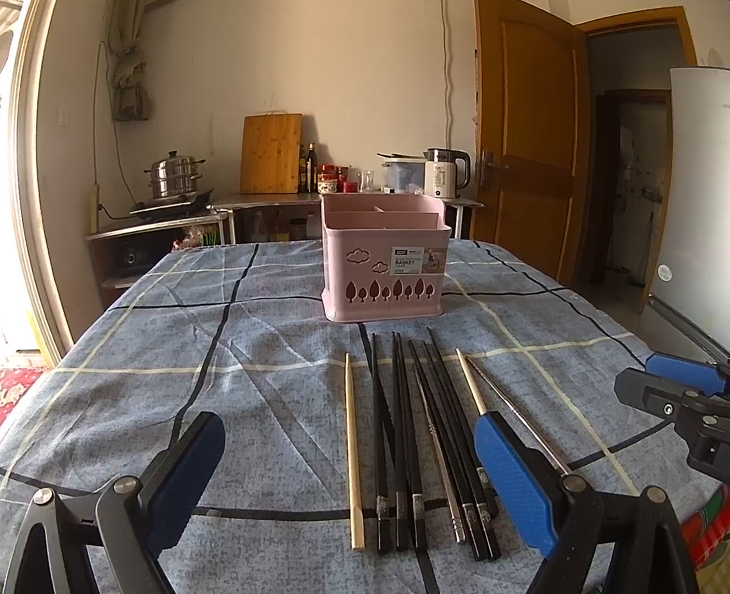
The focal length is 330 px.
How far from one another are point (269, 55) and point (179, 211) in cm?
100.3

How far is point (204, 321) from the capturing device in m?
0.37

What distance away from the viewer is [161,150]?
1.48 metres

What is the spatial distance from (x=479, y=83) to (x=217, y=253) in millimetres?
1455

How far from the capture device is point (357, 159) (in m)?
1.71

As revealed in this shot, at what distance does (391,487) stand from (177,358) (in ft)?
0.82

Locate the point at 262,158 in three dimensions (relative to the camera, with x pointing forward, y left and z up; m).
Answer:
(1.575, 0.524, 0.732)

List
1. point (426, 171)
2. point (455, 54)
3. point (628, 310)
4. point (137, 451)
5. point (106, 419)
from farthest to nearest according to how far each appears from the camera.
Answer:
point (628, 310)
point (455, 54)
point (426, 171)
point (106, 419)
point (137, 451)

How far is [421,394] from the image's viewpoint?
0.27 metres

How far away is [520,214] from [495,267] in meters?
1.20

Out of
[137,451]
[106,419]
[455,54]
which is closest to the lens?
[137,451]

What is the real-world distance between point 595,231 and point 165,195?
11.265 feet

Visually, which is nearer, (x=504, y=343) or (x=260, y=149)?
(x=504, y=343)

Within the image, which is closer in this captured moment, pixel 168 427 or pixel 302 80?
pixel 168 427

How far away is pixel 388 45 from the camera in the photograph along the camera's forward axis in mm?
1468

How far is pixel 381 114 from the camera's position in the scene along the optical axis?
163.2 cm

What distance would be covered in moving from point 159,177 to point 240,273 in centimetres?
115.6

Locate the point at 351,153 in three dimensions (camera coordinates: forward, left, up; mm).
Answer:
(1696, 66, 784)

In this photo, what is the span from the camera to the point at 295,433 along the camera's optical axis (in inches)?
8.90

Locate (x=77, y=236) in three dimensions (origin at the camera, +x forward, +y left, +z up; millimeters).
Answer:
(1052, 1282, 307)

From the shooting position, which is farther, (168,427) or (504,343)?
(504,343)

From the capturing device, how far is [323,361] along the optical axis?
1.008ft

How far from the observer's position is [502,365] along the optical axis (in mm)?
310
